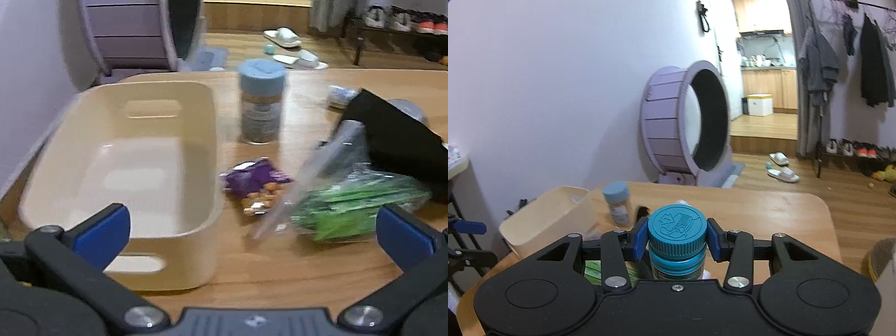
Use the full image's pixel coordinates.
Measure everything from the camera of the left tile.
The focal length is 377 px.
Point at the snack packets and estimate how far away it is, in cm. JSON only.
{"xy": [260, 189], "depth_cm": 32.6}
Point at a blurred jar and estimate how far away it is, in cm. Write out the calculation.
Location: (262, 103)
Opposite edges: (262, 59), (264, 143)
Size in pixels = √((264 − 262)² + (143 − 59)²) = 84 px
Real size ≈ 8.9 cm
Depth = focal length × real size / size in pixels = 377 × 8.9 / 84 = 39.9 cm
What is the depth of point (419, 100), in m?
0.505
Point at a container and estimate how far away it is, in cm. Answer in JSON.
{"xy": [138, 164], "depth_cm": 36.4}
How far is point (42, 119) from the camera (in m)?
1.094
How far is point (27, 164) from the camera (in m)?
0.986
